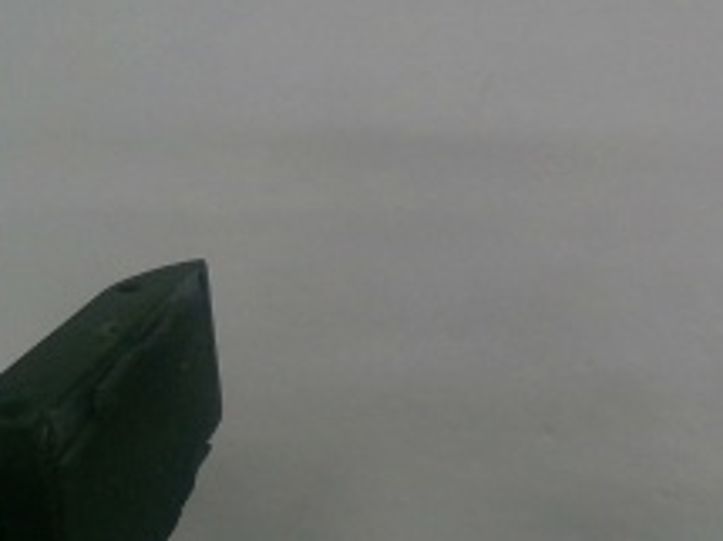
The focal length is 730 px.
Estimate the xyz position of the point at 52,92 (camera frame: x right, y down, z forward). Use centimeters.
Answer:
(-6.7, -3.9, 16.9)

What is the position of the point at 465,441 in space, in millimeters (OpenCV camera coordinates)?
(19, 30, 126)

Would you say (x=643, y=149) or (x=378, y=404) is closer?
(x=378, y=404)

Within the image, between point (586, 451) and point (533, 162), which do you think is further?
point (533, 162)

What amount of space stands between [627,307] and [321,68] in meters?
0.09

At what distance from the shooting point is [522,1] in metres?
0.18

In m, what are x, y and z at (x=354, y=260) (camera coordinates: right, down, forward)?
(-0.001, -0.002, 0.146)

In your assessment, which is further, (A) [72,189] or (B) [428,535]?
(A) [72,189]

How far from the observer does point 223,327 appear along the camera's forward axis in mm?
139

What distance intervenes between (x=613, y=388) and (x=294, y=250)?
67 mm

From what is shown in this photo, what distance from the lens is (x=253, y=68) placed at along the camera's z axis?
0.17 metres

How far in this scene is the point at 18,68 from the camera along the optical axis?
0.17 meters

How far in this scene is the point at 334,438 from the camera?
0.13 m

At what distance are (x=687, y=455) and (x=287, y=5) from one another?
0.452 feet

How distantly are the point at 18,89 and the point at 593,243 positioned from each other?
12.9 centimetres

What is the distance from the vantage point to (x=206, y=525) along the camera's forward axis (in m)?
0.12

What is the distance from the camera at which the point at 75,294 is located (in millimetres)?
143

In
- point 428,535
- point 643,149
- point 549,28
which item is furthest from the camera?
point 549,28

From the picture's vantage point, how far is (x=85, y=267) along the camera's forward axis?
0.15 m

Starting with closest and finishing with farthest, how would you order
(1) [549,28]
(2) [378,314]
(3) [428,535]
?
1. (3) [428,535]
2. (2) [378,314]
3. (1) [549,28]

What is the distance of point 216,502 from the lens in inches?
4.80

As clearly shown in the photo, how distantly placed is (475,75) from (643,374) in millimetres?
81

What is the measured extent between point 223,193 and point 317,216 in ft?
0.07
